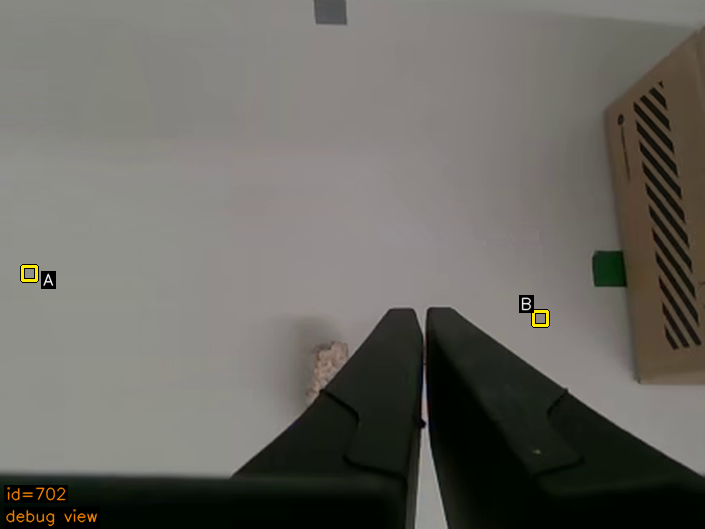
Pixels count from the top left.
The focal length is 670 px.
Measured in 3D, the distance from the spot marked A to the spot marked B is 31.5 centimeters.
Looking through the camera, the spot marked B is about 43.7 centimeters away.
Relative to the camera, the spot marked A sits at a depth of 39.5 centimeters.
